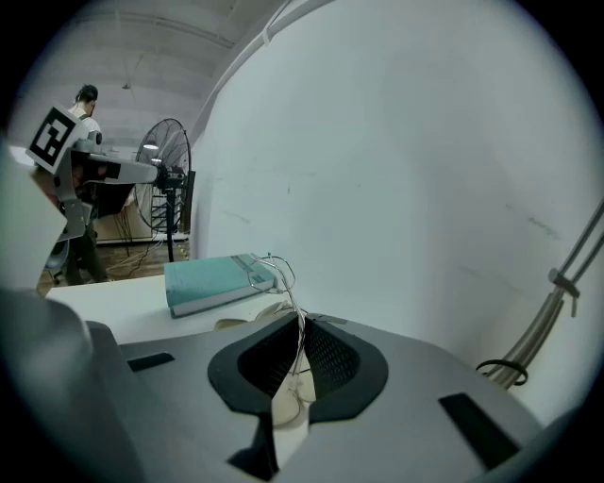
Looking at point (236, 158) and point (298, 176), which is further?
point (236, 158)

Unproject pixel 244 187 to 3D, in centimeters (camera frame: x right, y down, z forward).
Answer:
(-20.5, -18.9, 46.6)

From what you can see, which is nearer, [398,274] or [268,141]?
[398,274]

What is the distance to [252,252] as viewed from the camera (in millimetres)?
434

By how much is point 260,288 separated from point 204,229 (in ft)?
2.653

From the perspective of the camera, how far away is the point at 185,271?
0.275 meters

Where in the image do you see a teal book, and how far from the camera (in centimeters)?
[212,282], 27.1 centimeters

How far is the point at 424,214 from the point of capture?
0.159 metres

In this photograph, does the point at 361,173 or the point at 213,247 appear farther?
the point at 213,247

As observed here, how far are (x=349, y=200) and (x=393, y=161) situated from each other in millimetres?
93

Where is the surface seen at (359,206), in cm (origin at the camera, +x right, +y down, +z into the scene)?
(9.2, -5.7, 22.1)

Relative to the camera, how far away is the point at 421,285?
0.533 ft

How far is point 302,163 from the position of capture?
0.294 meters

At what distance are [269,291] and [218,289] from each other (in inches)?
5.02

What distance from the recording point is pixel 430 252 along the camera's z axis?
0.155 m

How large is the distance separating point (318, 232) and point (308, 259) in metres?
0.062

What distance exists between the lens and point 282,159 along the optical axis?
13.25 inches

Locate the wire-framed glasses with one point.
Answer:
[295,304]

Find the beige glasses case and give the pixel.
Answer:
(236, 324)

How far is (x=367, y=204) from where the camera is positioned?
212 millimetres
